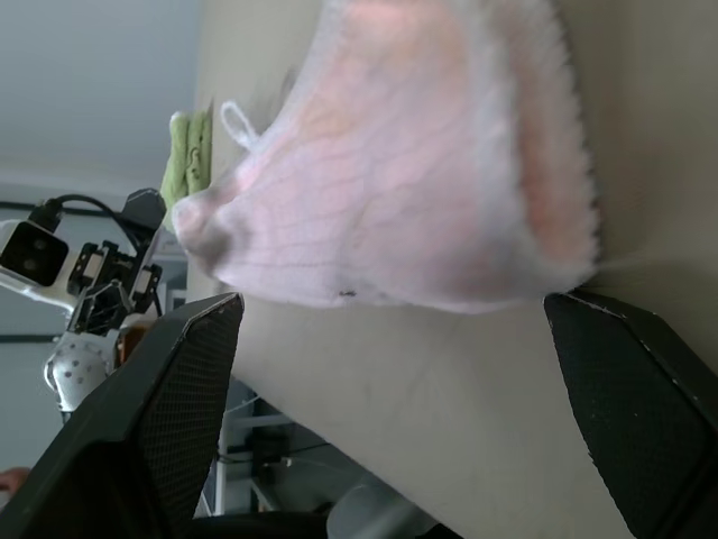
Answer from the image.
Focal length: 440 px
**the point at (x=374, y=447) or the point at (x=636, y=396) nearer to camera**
the point at (x=636, y=396)

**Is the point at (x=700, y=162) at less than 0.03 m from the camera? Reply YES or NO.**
NO

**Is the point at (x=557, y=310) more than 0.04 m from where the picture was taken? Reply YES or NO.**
YES

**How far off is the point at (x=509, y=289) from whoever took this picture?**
0.090 m

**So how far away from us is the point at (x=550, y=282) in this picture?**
0.084 m

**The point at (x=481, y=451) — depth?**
0.112 m

